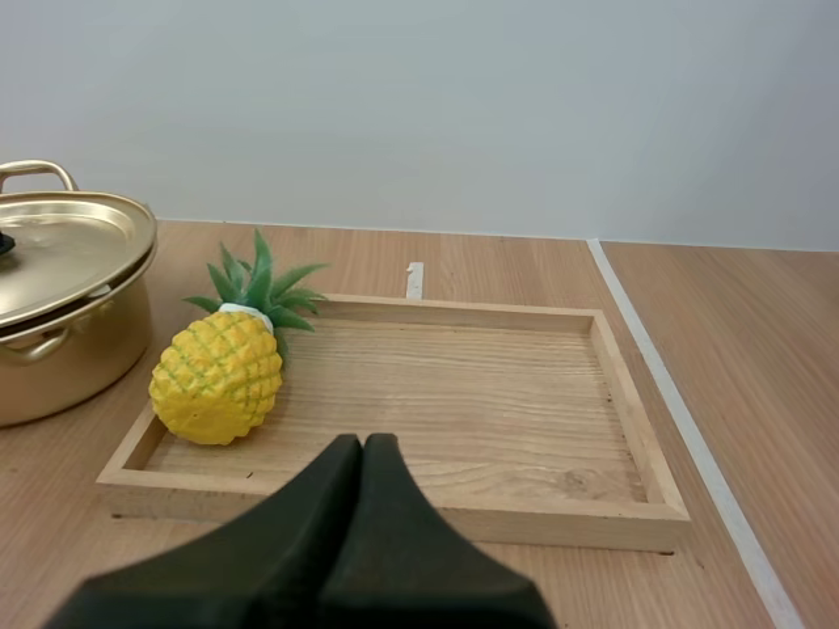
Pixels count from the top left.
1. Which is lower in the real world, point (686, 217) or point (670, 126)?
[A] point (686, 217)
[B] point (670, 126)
A
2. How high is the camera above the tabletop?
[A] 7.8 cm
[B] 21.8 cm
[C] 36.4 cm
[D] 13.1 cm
B
